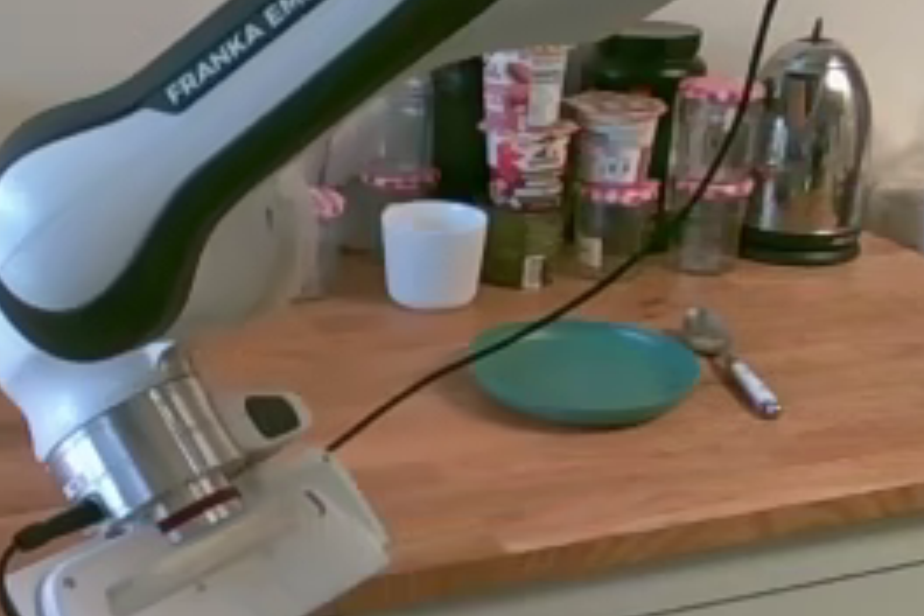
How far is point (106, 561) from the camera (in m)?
0.620
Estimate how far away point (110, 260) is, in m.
0.533
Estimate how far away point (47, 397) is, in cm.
65.1
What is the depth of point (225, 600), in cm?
64.6
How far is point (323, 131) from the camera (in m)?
0.526
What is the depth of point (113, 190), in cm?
53.0
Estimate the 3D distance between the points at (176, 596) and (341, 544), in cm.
10.3
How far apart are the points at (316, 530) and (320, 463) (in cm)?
3.6
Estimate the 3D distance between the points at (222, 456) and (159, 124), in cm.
18.0
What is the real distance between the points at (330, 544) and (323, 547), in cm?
0.5
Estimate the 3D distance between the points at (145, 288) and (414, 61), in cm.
13.3
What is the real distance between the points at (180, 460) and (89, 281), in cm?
12.8
